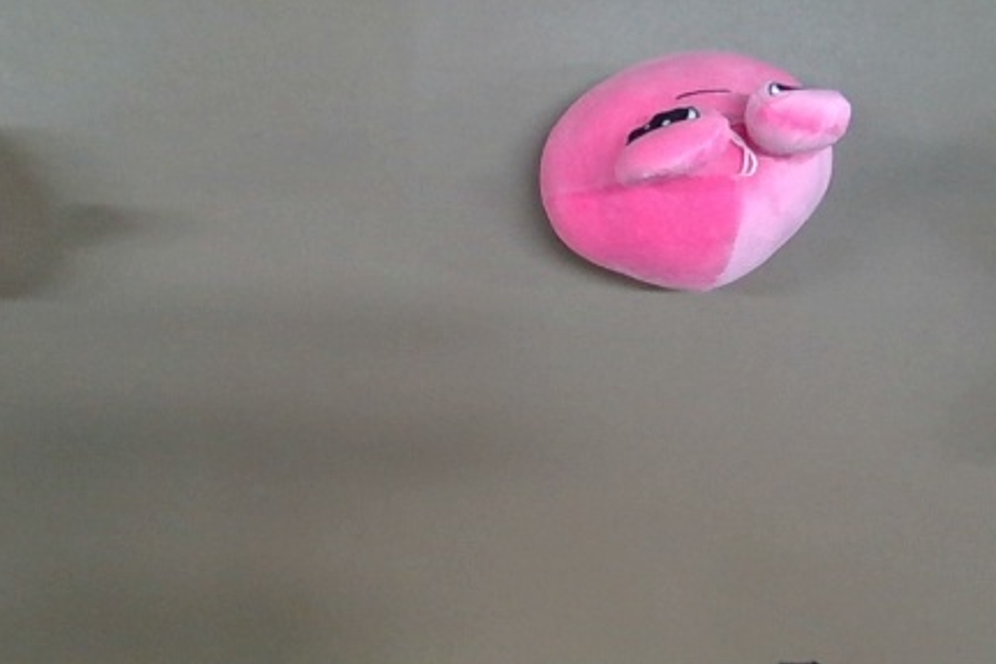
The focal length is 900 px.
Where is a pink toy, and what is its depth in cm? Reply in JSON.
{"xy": [689, 163], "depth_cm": 49.4}
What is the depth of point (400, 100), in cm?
63.5
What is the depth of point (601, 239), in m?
0.576
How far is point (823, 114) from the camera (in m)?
0.488
